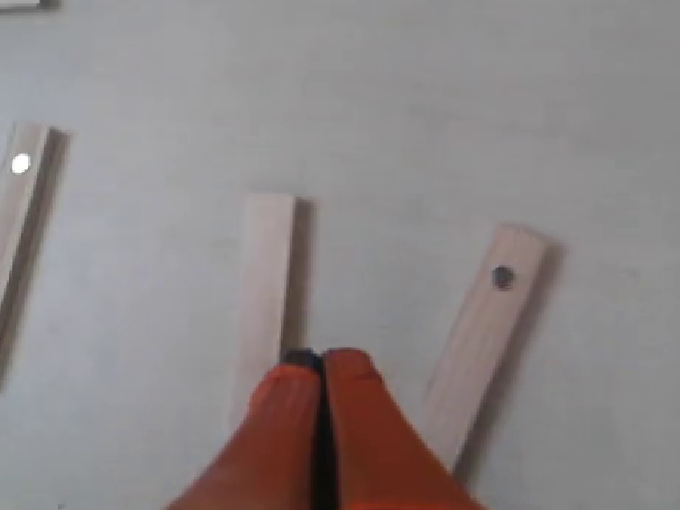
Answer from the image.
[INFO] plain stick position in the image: (261, 292)
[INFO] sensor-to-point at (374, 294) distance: 27 cm.
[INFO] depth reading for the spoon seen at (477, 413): Not visible.
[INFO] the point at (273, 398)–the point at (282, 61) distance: 21 cm.
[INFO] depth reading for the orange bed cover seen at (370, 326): Orange bed cover not visible.
